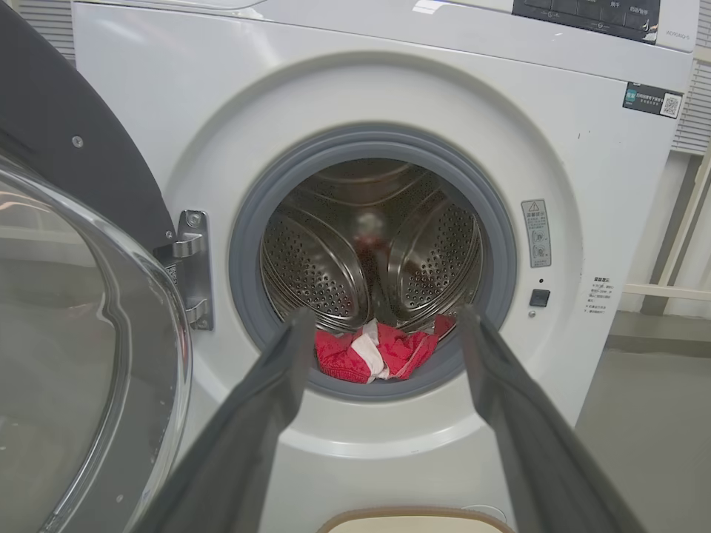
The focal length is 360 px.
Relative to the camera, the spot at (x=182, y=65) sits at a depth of 35.3 centimeters.
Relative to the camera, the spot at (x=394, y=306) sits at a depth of 81.2 centimeters.
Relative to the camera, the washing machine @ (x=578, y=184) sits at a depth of 37.0 centimeters.
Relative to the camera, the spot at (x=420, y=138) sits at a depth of 38.1 centimeters.
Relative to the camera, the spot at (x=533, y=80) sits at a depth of 34.2 centimeters.
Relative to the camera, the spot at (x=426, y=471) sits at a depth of 49.0 centimeters.
